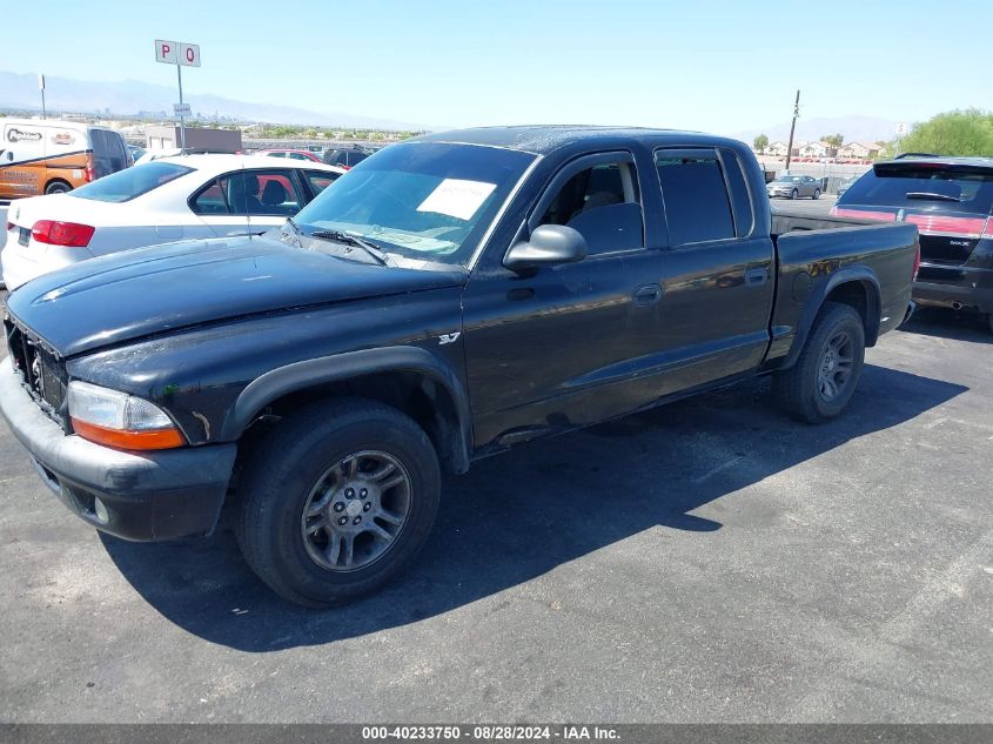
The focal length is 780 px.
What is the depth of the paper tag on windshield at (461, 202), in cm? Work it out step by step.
Opposite edges: (416, 210), (496, 186)
Real size ≈ 39.3 cm
Apparent size = sqrt((496 - 416)^2 + (210 - 186)^2) = 84 px
Depth = focal length * real size / apparent size = 780 * 39.3 / 84 = 364.9 cm
